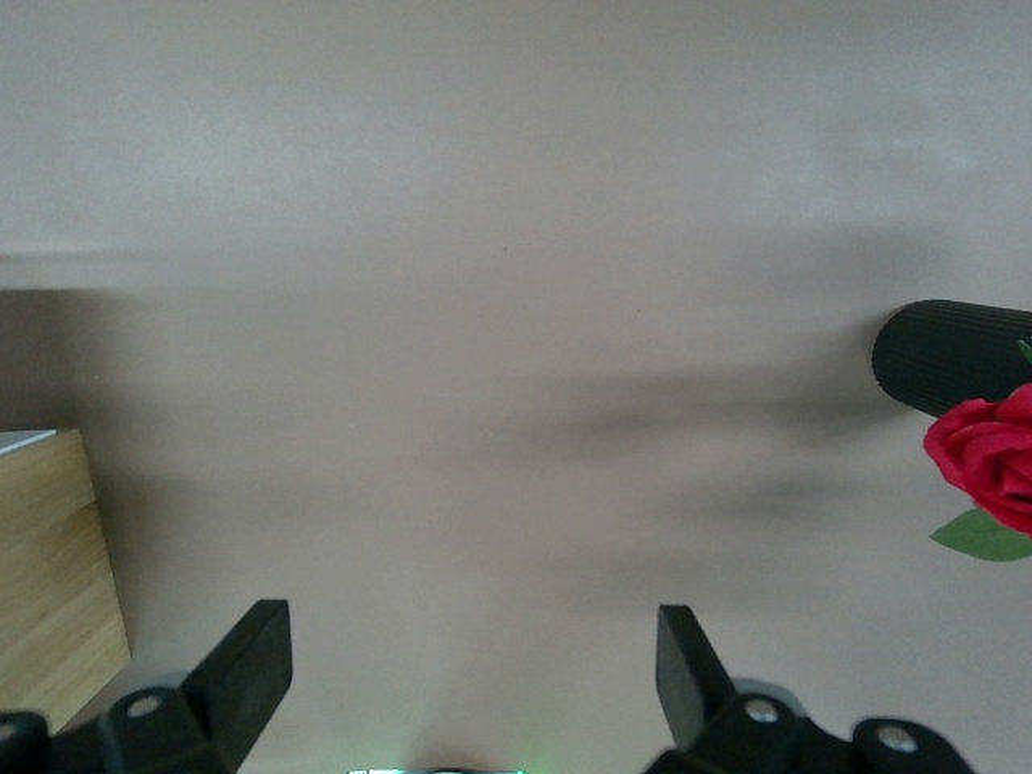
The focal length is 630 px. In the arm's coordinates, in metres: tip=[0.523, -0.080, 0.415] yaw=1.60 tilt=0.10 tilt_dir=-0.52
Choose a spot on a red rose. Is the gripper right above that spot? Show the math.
Red rose: pixel (987, 453)
Going straight down, the gripper lands at: (526, 364)
Gap right in the image ≈ 0.180 m
Gap up in the image ≈ 0.021 m, after correcting for the viewing angle (in raw pixels, the point is below the landing spot)
Image right, in the arm's axes = (cos(yaw), sin(yaw)) = (cos(1.60), sin(1.60)) = (-0.029, 1.000)
Image up, in the arm's axes = (-sin(yaw), cos(yaw)) = (-1.000, -0.029)
Move = gap right × image right + gap up × image up = 0.180 × (-0.029, 1.000) + 0.021 × (-1.000, -0.029) = (-0.026, 0.179) m
New position = tip + move = (0.523, -0.080) + (-0.026, 0.179) = (0.497, 0.099) m
Length of the move = √((-0.026)² + 0.179²) = 0.181 m
Lined up (within 0.02 m)? 0.181 ≥ 0.02, so no
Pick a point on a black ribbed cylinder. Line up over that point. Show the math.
Black ribbed cylinder: pixel (952, 357)
Going straight down, the gripper lands at: (526, 364)
Gap right in the image ≈ 0.311 m
Gap up in the image ≈ 0.022 m
Image right, in the arm's axes = (cos(yaw), sin(yaw)) = (cos(1.60), sin(1.60)) = (-0.029, 1.000)
Image up, in the arm's axes = (-sin(yaw), cos(yaw)) = (-1.000, -0.029)
Move = gap right × image right + gap up × image up = 0.311 × (-0.029, 1.000) + 0.022 × (-1.000, -0.029) = (-0.031, 0.310) m
New position = tip + move = (0.523, -0.080) + (-0.031, 0.310) = (0.492, 0.230) m
Length of the move = √((-0.031)² + 0.310²) = 0.312 m
Lined up already (within 0.02 m)? 0.312 ≥ 0.02, so no
